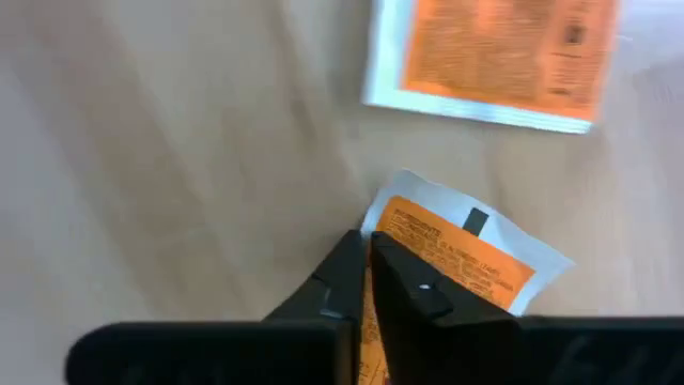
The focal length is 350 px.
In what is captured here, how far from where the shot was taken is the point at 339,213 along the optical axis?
0.102 metres

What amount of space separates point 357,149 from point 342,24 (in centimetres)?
3.4

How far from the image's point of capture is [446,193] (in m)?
0.102

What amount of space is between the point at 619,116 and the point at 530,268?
62 millimetres

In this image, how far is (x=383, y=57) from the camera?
9.3 cm

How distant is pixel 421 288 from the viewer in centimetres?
7.0

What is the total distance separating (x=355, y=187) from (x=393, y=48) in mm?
40

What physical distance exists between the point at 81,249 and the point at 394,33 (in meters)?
0.100

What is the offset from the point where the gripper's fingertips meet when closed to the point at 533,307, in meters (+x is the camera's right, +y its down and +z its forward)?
(0.058, 0.022, 0.013)

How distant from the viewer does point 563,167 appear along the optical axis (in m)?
0.117

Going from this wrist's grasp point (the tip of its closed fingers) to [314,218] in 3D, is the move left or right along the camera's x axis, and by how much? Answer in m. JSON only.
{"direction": "left", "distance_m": 0.018}

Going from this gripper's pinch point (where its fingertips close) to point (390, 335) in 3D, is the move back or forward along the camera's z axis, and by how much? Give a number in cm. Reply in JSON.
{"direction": "back", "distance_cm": 2.4}

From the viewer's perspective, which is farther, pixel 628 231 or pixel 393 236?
pixel 628 231

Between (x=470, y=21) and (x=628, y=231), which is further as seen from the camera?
(x=628, y=231)

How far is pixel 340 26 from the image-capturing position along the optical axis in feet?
0.311

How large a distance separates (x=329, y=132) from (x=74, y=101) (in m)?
0.064

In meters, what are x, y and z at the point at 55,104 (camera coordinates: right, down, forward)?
(-0.069, -0.021, 0.083)

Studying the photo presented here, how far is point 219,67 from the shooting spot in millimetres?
90

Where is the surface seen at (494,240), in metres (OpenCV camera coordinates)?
(0.047, 0.015, 0.105)

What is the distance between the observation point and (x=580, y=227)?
12.2cm

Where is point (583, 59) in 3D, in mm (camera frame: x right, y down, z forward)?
(76, -42, 108)

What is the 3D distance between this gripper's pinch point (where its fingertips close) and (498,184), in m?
0.046

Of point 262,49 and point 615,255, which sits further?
point 615,255

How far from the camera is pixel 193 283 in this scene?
0.097 m

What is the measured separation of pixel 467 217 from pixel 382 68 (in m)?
0.049
